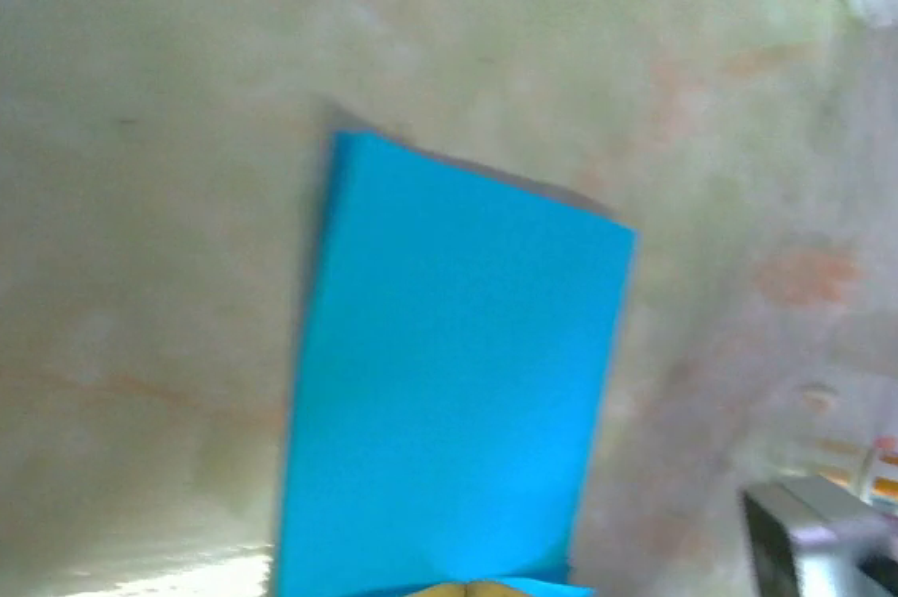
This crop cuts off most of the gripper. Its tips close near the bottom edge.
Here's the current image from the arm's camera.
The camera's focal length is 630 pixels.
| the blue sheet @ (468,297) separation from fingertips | 6.9 cm |
